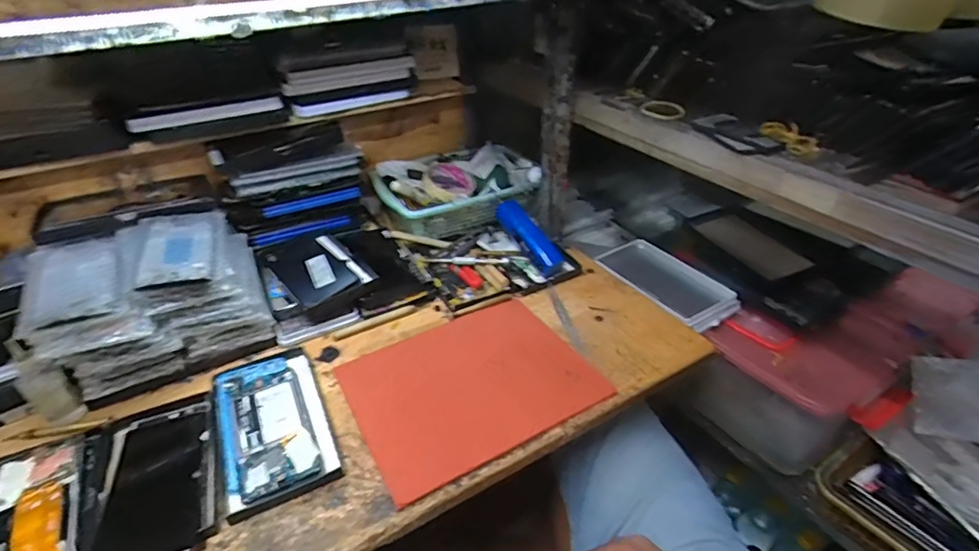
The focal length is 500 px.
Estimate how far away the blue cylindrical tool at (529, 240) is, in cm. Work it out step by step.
Edge pixels: (500, 202), (560, 272)
True span across the view: about 13.4 cm
Span in the image = sqrt((560 - 500)^2 + (272 - 202)^2) = 92 px
Distance = focal length * true span / span in the image = 500 * 13.4 / 92 = 72.8 cm
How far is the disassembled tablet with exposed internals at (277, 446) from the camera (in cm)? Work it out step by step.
Edge pixels: (245, 364), (288, 500)
True span across the view: about 14.8 cm
Span in the image = sqrt((288 - 245)^2 + (500 - 364)^2) = 143 px
Distance = focal length * true span / span in the image = 500 * 14.8 / 143 = 51.7 cm
